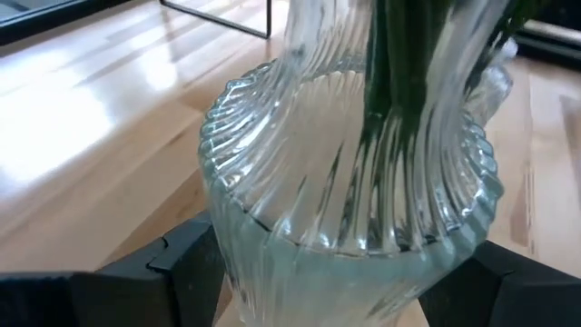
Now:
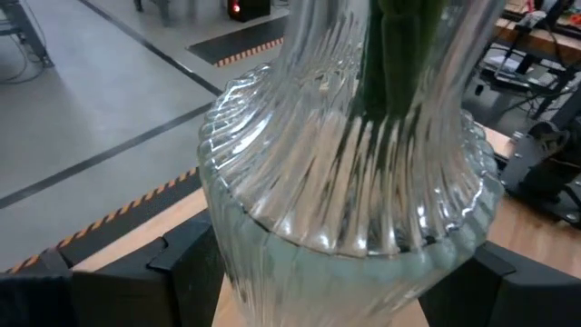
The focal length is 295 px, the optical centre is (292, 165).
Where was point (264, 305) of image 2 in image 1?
moved
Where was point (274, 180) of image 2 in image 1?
moved
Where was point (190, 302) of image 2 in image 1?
on the gripper
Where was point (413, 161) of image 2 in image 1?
moved
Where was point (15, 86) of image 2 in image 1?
out of view
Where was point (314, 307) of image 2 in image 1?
moved
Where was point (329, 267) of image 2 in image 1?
moved
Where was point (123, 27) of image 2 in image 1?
out of view
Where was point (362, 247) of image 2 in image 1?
moved
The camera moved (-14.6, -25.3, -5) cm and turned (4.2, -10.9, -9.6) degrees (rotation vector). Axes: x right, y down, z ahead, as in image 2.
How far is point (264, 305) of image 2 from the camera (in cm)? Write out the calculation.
Same point in image 1: it moved, so can't triangulate
Depth ~ 7.3 cm
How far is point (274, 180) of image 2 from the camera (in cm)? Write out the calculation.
Same point in image 1: it moved, so can't triangulate
Depth ~ 6.4 cm
